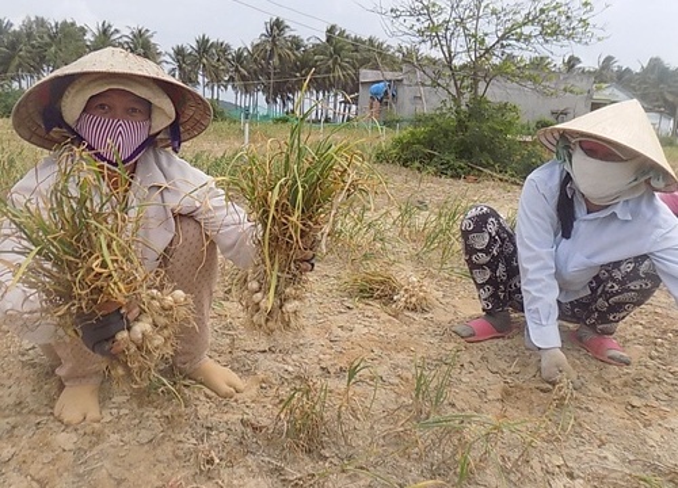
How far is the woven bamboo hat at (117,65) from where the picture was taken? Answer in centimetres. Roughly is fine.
190 centimetres
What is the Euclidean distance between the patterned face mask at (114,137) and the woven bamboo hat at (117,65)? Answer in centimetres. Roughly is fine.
16 centimetres
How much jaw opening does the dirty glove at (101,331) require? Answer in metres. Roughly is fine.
0.10 metres
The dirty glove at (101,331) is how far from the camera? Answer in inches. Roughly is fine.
69 inches
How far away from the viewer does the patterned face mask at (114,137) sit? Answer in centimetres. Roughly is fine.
196 centimetres
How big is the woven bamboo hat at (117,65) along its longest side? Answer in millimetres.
421 millimetres
